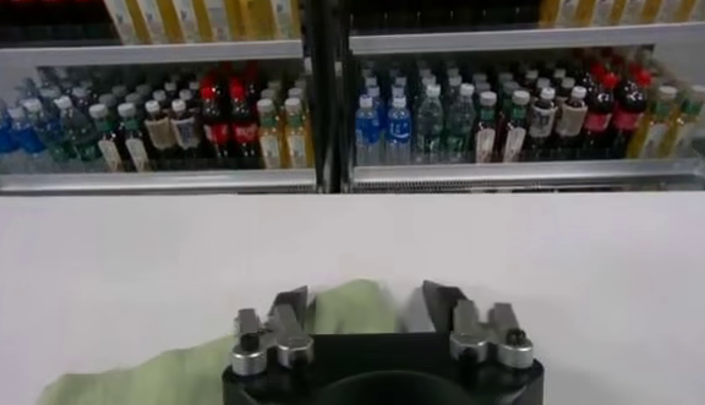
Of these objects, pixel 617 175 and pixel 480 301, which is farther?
pixel 617 175

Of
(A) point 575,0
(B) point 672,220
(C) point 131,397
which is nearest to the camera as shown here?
(C) point 131,397

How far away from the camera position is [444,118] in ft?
3.36

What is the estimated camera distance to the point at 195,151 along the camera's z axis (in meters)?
1.09

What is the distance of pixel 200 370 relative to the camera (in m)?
0.20

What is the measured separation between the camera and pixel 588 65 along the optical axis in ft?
3.42

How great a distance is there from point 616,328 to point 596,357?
0.02 m

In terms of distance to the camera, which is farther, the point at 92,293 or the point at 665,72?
the point at 665,72

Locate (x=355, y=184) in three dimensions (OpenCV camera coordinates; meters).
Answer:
(0.008, -0.046, 1.034)

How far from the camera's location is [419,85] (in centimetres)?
106.3

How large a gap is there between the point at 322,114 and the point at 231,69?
0.35m

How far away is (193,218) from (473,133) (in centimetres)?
89.8

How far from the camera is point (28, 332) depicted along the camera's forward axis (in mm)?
220

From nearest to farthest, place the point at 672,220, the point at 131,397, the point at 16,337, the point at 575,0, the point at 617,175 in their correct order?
1. the point at 131,397
2. the point at 16,337
3. the point at 672,220
4. the point at 575,0
5. the point at 617,175

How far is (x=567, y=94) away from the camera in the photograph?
0.99m

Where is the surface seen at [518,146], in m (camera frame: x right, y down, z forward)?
(0.428, -0.145, 1.039)

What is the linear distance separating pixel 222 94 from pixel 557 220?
943mm

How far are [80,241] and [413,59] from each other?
3.401 ft

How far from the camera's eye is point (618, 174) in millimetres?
1007

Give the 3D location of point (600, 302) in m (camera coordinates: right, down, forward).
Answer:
(0.137, 0.055, 0.219)

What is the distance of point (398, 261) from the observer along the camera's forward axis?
251mm

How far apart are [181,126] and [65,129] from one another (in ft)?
1.03

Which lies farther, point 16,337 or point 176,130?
point 176,130
